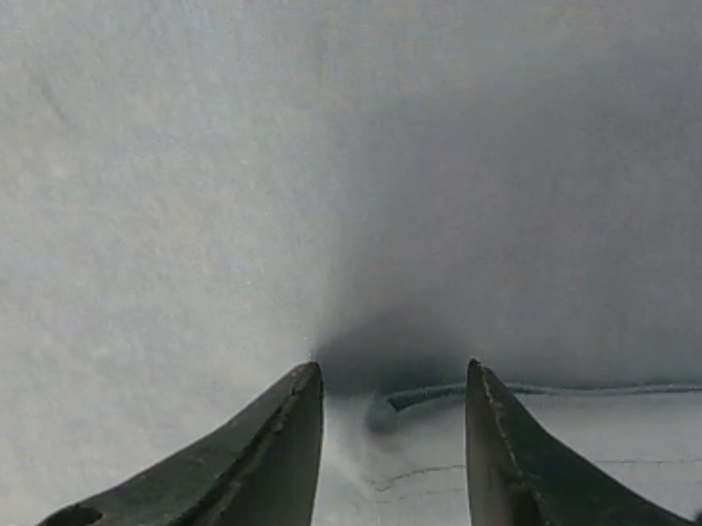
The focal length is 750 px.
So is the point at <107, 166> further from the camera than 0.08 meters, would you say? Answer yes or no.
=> Yes.
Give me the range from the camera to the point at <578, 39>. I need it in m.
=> 0.131 meters.
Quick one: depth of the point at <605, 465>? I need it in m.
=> 0.161 meters.
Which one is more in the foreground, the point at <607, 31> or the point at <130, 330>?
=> The point at <607, 31>.
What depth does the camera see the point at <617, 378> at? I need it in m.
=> 0.153 meters.
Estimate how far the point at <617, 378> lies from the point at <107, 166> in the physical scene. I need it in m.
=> 0.112 meters.
